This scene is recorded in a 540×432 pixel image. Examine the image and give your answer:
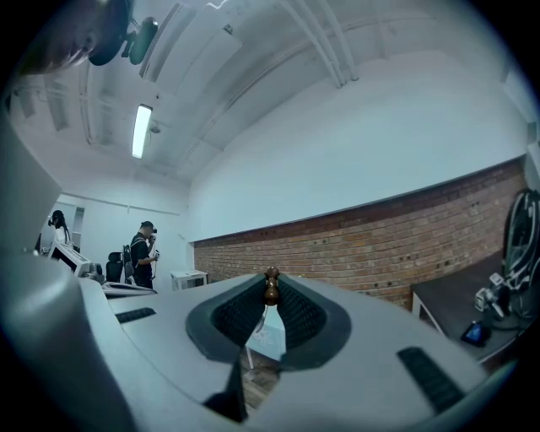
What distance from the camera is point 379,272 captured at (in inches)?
29.32

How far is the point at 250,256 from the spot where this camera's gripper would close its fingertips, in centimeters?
157.9

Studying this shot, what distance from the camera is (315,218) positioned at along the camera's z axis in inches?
44.72

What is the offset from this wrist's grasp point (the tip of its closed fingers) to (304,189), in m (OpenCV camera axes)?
(0.297, -0.274, 0.991)

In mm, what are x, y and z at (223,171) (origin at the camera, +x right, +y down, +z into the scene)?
(-827, -730, 2042)

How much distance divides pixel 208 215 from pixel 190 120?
1635 millimetres

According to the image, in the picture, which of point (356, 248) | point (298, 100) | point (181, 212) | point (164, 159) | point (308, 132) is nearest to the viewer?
point (356, 248)

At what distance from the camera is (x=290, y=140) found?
1.259m

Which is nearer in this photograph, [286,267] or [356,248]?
[356,248]

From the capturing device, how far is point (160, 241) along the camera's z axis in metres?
2.365

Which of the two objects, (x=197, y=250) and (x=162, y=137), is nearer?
(x=162, y=137)

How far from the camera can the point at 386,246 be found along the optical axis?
29.35 inches

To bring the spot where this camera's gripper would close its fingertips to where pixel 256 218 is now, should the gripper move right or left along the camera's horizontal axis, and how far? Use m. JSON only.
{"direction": "left", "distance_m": 0.165}

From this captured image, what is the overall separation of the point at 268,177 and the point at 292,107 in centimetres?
98.1

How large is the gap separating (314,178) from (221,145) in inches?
76.86

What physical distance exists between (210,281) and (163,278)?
1.293 meters

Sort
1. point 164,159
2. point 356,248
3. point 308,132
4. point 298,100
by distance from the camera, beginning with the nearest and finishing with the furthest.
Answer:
1. point 356,248
2. point 308,132
3. point 298,100
4. point 164,159

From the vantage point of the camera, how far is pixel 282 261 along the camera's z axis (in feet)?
4.227

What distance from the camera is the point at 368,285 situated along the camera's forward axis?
30.48 inches

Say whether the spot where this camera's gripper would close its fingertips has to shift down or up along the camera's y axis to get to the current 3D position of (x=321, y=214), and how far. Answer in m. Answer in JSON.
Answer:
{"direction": "up", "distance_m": 0.049}

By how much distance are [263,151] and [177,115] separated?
1525mm

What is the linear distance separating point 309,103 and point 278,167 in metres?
0.878

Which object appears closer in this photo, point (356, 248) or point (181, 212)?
point (356, 248)

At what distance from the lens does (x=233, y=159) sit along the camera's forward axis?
1900 mm

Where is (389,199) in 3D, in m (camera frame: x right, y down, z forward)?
(0.909, -0.114, 0.771)

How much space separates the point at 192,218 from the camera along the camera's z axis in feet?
8.762

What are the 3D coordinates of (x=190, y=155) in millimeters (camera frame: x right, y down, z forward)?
(-1694, -1223, 2254)
